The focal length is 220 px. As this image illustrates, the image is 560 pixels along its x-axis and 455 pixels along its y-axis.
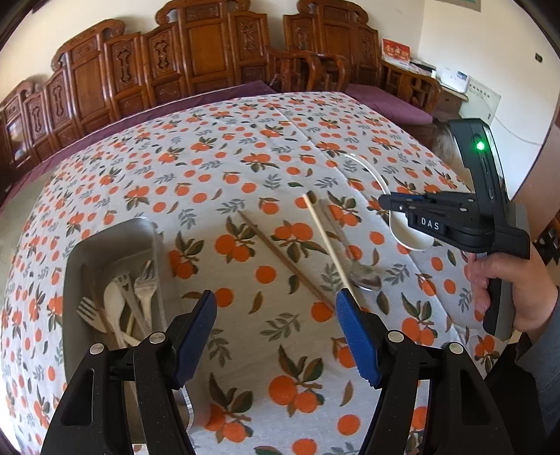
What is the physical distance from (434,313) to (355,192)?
19.7 cm

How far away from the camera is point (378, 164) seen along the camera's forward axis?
364 mm

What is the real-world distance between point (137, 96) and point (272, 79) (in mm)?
752

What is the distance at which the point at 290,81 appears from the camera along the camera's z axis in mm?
852

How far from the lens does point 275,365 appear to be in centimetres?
16.5

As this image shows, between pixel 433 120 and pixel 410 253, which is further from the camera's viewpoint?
pixel 433 120

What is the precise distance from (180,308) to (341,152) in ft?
1.16

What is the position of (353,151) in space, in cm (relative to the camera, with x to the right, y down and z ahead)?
(13.7, -14.3, 38.6)

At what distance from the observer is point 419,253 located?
0.24 meters

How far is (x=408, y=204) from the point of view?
0.676 ft

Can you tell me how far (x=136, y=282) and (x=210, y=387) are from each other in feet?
0.41

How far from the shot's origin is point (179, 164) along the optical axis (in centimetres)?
35.1

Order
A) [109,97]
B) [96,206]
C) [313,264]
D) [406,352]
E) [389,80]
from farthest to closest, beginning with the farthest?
1. [389,80]
2. [109,97]
3. [96,206]
4. [313,264]
5. [406,352]

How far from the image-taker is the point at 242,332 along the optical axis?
0.18m

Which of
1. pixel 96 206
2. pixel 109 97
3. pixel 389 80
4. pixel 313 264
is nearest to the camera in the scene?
pixel 313 264

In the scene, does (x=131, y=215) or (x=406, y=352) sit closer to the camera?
(x=406, y=352)

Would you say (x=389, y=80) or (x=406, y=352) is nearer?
(x=406, y=352)

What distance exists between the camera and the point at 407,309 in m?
0.20

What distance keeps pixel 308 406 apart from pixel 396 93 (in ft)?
5.34

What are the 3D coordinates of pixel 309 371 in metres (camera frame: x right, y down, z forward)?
(0.026, 0.123, 0.161)

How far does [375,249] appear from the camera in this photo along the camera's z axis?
246 mm

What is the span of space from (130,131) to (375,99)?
1.08 m

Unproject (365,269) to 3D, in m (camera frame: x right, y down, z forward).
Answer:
(0.094, 0.045, 0.227)
